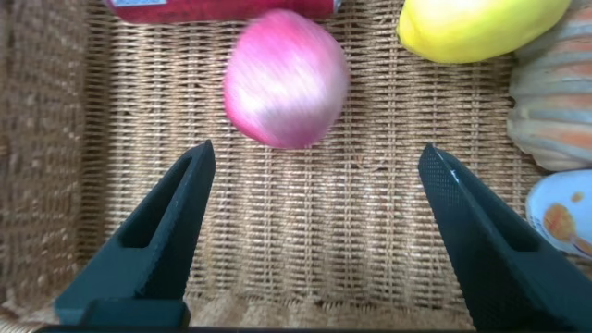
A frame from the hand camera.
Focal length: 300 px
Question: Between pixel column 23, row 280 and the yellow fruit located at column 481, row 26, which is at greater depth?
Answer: pixel column 23, row 280

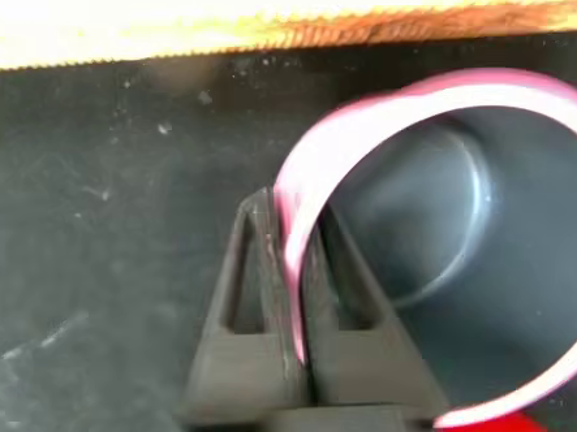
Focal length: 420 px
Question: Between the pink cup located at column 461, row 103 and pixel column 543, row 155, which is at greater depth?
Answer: pixel column 543, row 155

